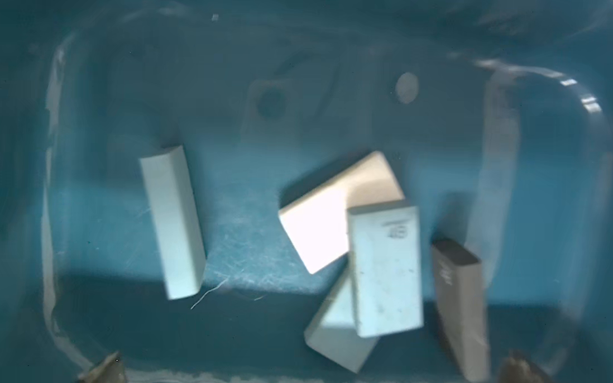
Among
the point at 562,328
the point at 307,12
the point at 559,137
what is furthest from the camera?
the point at 562,328

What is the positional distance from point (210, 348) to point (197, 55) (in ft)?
0.35

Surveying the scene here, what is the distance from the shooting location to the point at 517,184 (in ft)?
0.51

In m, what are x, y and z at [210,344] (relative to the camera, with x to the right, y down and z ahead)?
(-0.038, 0.057, 0.158)

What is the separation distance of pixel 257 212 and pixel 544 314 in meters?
0.13

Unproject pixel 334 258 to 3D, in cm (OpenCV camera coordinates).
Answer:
(1.1, 2.3, 14.4)

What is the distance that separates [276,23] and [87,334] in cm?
13.1

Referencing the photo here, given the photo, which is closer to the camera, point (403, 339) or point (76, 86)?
point (76, 86)

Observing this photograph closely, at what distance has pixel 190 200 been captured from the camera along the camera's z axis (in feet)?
0.45

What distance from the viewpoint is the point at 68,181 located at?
0.14 m

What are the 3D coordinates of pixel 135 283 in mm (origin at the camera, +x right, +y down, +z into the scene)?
(-65, 33, 149)

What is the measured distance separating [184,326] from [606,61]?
185mm

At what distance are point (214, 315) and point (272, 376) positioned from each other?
0.04 metres

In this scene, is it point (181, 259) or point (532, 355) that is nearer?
point (181, 259)

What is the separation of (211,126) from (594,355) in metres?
0.18

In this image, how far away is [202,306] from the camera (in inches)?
6.06

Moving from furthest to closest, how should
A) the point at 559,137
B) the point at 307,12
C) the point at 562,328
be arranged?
the point at 562,328 → the point at 559,137 → the point at 307,12

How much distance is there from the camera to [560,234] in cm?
16.2

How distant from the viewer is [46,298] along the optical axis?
5.57 inches

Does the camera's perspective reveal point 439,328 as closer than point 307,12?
No

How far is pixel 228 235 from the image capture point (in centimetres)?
14.9

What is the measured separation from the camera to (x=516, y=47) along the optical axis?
0.14 meters

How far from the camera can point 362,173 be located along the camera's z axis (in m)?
0.14
